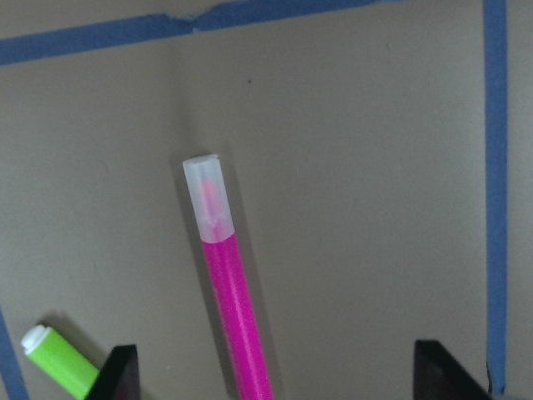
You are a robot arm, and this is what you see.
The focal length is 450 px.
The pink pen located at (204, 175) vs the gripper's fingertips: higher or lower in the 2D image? higher
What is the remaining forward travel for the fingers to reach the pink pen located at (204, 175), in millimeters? 30
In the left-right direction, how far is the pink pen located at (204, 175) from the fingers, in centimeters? 2.6 left
